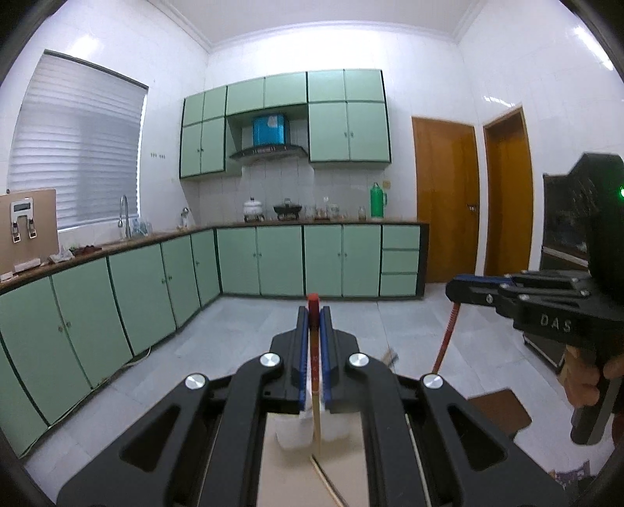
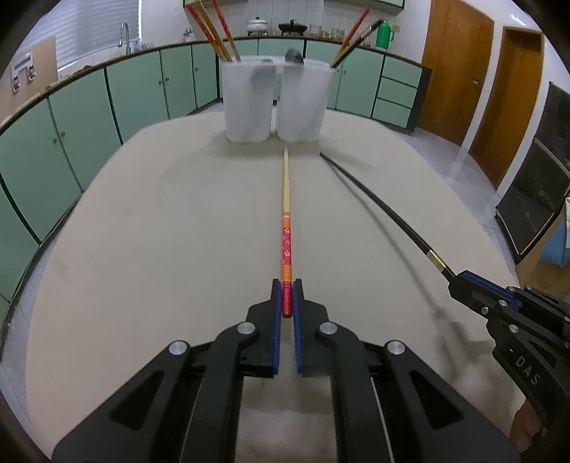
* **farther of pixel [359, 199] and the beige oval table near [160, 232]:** Pixel [359, 199]
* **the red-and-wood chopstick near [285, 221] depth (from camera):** 0.2 m
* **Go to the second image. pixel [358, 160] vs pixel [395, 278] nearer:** Pixel [395, 278]
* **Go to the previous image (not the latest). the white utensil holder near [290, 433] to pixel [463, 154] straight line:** 3.2 m
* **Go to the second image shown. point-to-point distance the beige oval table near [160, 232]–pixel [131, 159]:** 0.2 m
